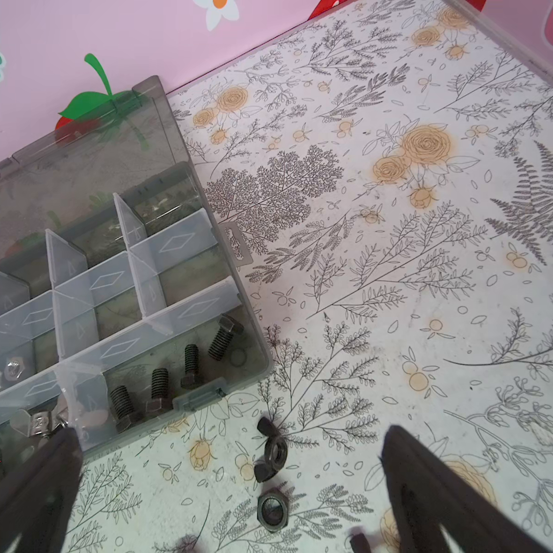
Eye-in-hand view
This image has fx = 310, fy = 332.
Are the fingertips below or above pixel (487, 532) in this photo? Above.
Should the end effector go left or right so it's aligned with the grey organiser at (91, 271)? Left.
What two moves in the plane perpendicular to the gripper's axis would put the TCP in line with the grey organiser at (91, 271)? Left: 0.117 metres and down: 0.034 metres.
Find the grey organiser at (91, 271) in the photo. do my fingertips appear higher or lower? Lower.
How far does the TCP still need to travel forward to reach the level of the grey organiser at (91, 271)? Approx. 0.176 metres.
